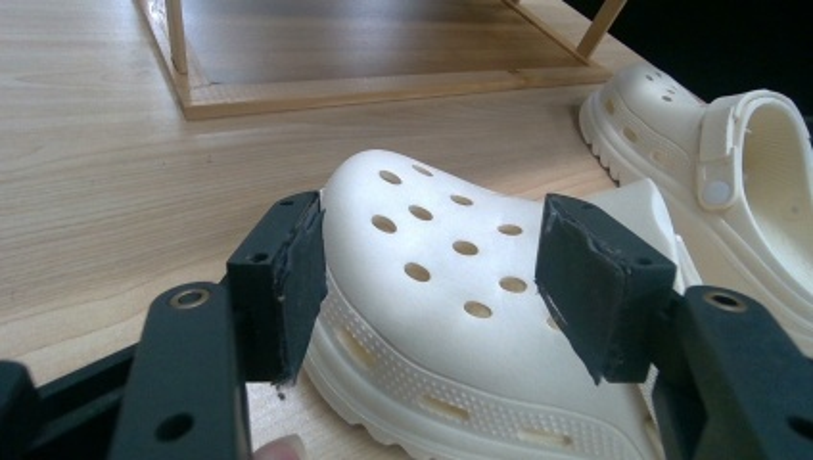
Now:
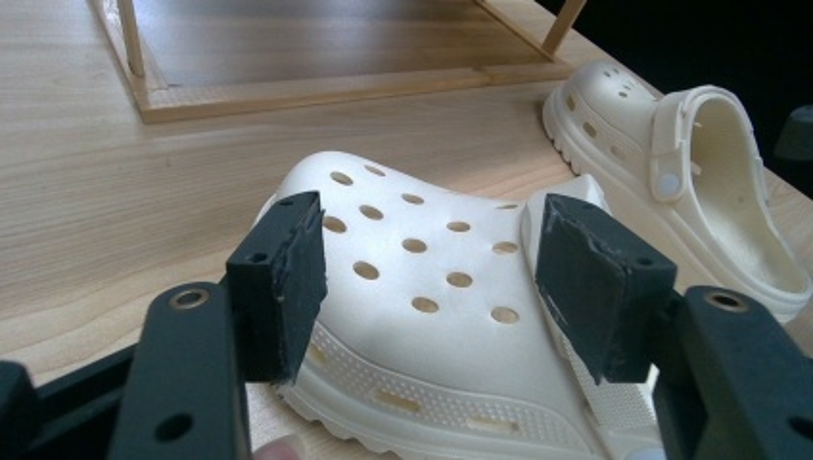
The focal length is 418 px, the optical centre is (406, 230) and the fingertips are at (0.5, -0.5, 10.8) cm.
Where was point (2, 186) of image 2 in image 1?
[54, 179]
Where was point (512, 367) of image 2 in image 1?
[565, 376]
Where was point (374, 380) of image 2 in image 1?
[424, 385]
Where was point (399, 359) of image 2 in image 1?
[450, 364]
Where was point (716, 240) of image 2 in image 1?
[770, 251]
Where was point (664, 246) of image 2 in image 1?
[710, 254]
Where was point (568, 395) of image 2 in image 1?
[628, 410]
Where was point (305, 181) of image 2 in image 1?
[353, 179]
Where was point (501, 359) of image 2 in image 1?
[554, 368]
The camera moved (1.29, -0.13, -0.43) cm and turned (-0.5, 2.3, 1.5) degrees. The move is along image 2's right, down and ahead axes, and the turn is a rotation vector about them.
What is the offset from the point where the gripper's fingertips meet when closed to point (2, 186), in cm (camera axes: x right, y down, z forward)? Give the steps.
Match in image 1: (54, 179)
Lens distortion: small, but the shift is too small to rely on once the turn is undone
Estimated depth ≈ 19.6 cm
Right of the camera ≈ -19.1 cm
Down from the camera ≈ -2.1 cm
Offset = (right, down, depth) − fingertips = (-19.1, -2.1, 19.6) − (0.5, -0.5, 10.8) = (-19.6, -1.6, 8.8) cm
Would closing now pinch that exact spot? no
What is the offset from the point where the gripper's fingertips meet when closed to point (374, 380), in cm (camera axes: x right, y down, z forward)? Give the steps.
Match in image 1: (424, 385)
Lens distortion: small
Without the rotation = (424, 385) rotated by (0.5, -2.3, -1.5) degrees = (411, 380)
Shift in x = 411 − 374 = 37 px
Pixels from centre = 411 − 406 = 5 px
Depth = (focal length × move right − pixels from centre × move ahead) ÷ shift = (418 × 1.29 − 5 × (-0.43)) ÷ 37 = (539.22 − (-2.15)) ÷ 37 = 541.37 ÷ 37 = 14.6 cm
Right of the camera = (x − centre x) × depth ÷ focal length = (374 − 406) × 14.6 ÷ 418 = -1.1 cm
Down from the camera = (y − centre y) × depth ÷ focal length = (380 − 230) × 14.6 ÷ 418 = 5.2 cm
Offset = (right, down, depth) − fingertips = (-1.1, 5.2, 14.6) − (0.5, -0.5, 10.8) = (-1.6, 5.7, 3.8) cm
Would closing now pinch that exact spot? no
